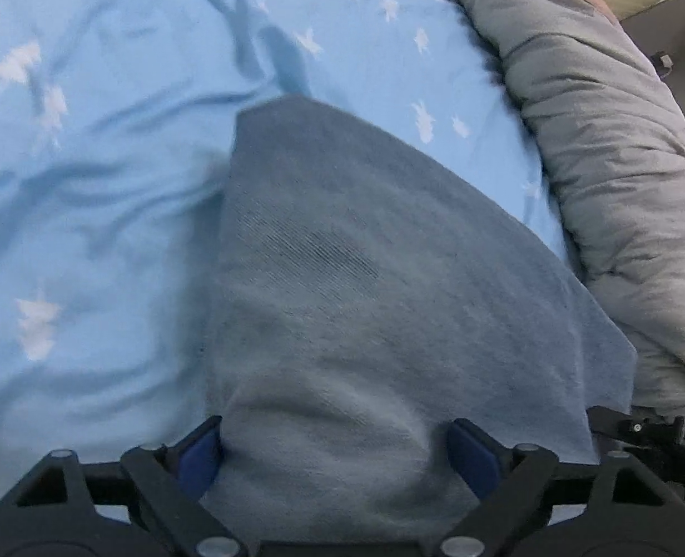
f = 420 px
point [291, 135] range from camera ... 15.2 cm.
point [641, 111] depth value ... 35.0 cm.
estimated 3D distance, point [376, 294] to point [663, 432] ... 22.9 cm.
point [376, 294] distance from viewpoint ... 12.9 cm.
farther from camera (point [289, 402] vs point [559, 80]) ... Point [559, 80].
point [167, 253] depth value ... 17.3 cm.
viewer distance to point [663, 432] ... 19.6 cm.
